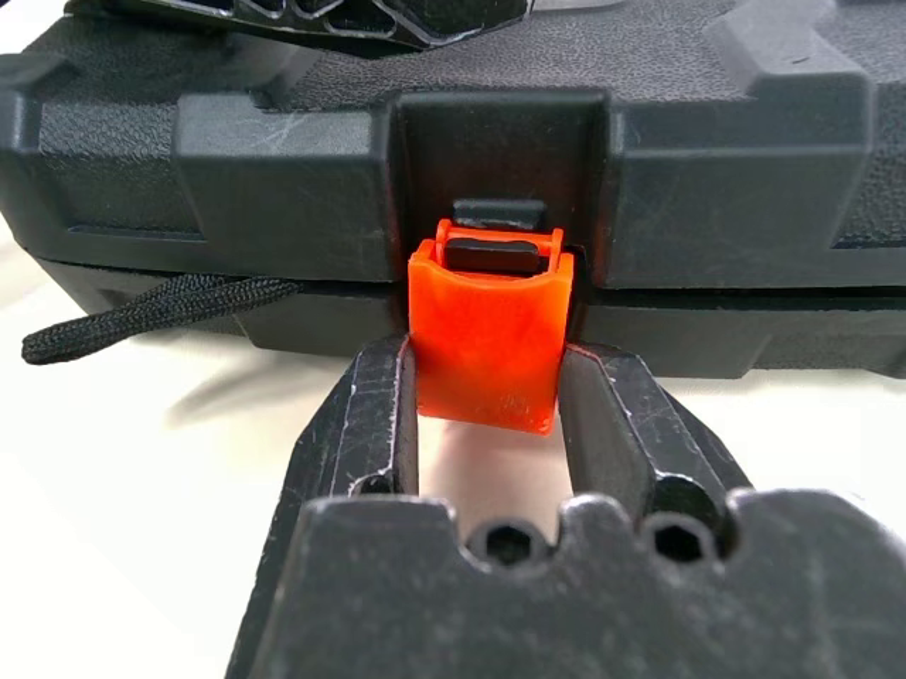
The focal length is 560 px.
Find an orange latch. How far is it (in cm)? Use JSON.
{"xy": [489, 290], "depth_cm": 9.0}
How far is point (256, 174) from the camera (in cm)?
9.2
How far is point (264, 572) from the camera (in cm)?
6.0
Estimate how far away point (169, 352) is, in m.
0.148
